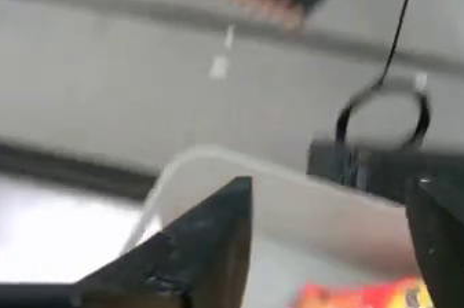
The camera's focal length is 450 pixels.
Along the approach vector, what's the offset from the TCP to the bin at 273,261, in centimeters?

13.9 cm

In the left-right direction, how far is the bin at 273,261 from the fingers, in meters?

0.019 m left

